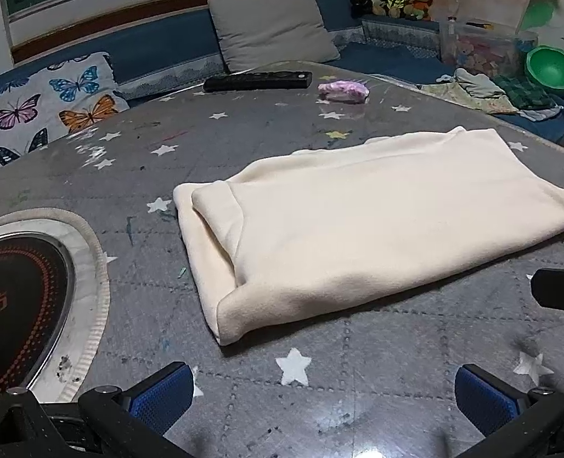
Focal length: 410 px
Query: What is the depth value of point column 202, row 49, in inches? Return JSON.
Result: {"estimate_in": 70.4}
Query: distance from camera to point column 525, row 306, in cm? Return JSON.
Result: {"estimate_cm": 20.4}
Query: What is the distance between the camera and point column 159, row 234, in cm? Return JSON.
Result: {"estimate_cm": 29.8}
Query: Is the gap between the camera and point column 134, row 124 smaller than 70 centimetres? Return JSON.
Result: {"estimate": true}
